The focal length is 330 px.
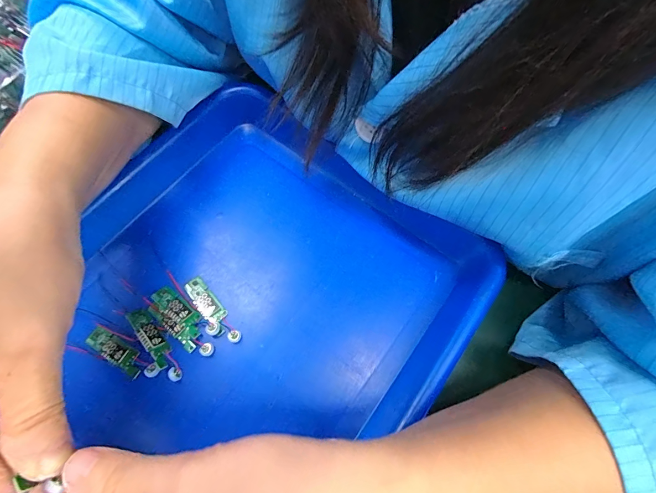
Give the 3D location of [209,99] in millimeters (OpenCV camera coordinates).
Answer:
(-89, -111, 248)

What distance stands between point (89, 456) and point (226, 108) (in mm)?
231

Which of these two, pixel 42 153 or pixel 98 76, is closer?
pixel 42 153

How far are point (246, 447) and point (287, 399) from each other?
10.0cm

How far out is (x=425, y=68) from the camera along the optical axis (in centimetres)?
14.1

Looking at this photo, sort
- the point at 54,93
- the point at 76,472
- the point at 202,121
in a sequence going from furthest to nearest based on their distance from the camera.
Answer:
the point at 202,121, the point at 54,93, the point at 76,472

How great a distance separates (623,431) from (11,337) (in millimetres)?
233

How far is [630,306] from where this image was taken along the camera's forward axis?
15.4 centimetres

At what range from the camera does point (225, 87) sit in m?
0.25

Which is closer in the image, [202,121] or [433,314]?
[433,314]

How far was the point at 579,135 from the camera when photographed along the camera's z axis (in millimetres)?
123

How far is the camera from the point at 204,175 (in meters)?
0.26

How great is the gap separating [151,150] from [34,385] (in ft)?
0.55

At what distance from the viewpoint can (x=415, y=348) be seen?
0.21 metres

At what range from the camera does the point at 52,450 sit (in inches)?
4.81

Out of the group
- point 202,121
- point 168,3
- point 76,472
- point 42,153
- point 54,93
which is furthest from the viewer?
point 202,121

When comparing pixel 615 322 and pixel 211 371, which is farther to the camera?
pixel 211 371

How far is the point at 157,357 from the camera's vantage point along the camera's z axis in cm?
19.6

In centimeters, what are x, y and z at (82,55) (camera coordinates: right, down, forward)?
(-13.2, -10.2, 17.6)

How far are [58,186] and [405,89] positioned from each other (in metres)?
0.16

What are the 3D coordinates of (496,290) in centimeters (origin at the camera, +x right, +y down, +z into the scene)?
(10.3, 2.7, 20.1)

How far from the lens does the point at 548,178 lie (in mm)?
134
